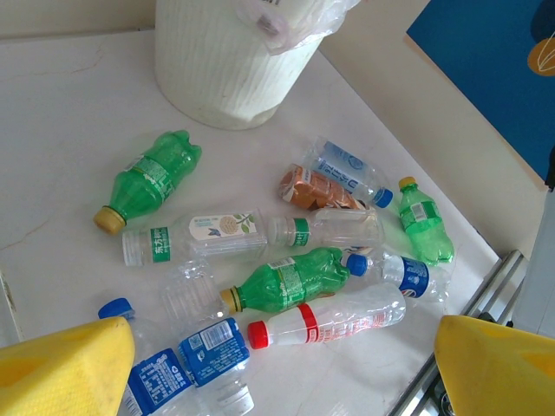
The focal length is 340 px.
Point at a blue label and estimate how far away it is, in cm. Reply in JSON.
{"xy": [217, 348], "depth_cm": 32.9}
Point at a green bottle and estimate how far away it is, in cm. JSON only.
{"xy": [154, 173], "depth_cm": 39.7}
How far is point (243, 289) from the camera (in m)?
0.41
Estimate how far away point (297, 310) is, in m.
0.41
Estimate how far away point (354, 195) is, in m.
0.55
